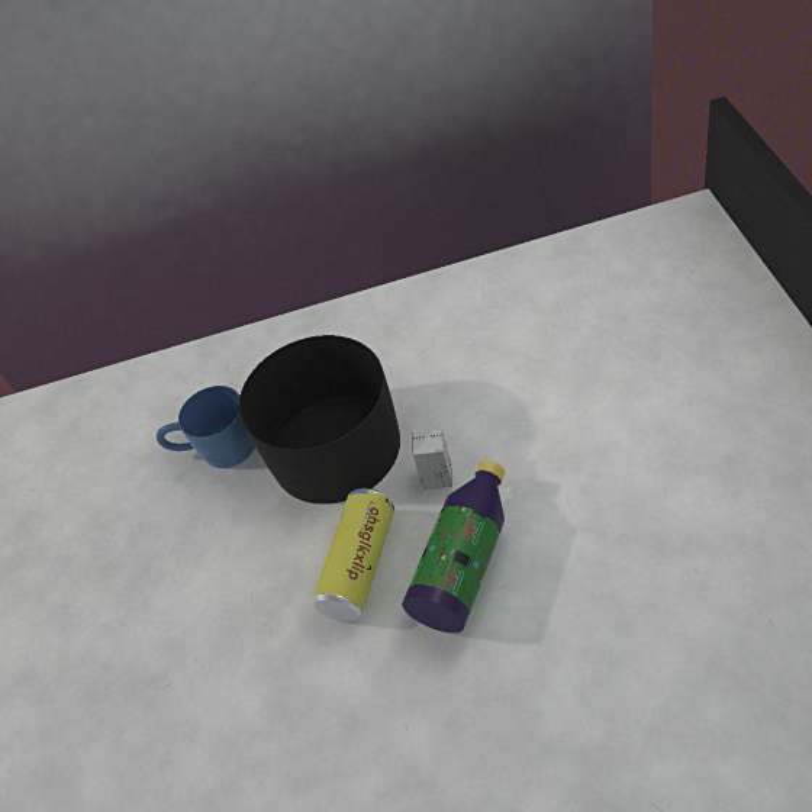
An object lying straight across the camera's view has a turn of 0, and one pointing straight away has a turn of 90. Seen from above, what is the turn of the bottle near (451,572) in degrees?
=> 68°.
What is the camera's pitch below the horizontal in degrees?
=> 49°.
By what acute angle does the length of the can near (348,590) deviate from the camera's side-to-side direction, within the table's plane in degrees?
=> 75°.
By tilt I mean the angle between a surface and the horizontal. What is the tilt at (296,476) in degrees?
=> 88°.
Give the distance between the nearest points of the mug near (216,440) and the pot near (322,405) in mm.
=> 16 millimetres.
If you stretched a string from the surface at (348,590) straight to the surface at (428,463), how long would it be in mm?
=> 166 millimetres.
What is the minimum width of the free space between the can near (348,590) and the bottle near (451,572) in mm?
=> 43 millimetres.
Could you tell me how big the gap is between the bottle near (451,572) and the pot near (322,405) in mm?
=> 98 millimetres.
